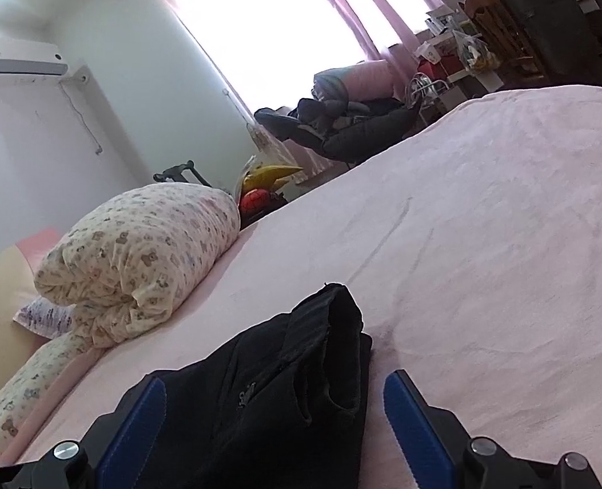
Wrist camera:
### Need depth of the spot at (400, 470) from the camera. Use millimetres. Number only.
164

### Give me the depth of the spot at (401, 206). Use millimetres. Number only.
600

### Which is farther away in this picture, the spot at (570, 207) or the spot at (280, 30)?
spot at (280, 30)

